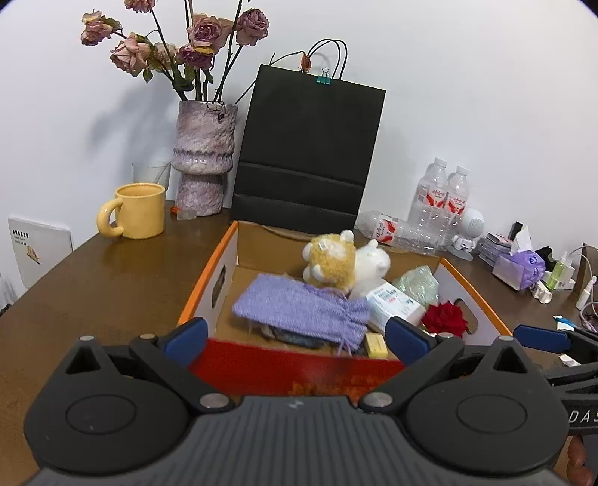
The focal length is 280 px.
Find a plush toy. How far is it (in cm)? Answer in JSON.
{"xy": [344, 260], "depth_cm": 31.2}
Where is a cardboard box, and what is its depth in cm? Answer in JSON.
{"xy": [207, 279], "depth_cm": 24.8}
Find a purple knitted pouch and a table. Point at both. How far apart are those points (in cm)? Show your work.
Purple knitted pouch: pixel (299, 308), depth ≈ 26.6 cm
Table: pixel (93, 284), depth ≈ 29.7 cm
Difference in the image plane ≈ 27.2 cm
Depth difference = 29.7 - 26.6 = 3.1 cm
Straight-line distance = √(difference in the image plane² + depth difference²) = √(27.2² + 3.1²) = 27.4 cm
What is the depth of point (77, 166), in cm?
60.6
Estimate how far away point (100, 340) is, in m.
0.224
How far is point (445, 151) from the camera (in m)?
0.615
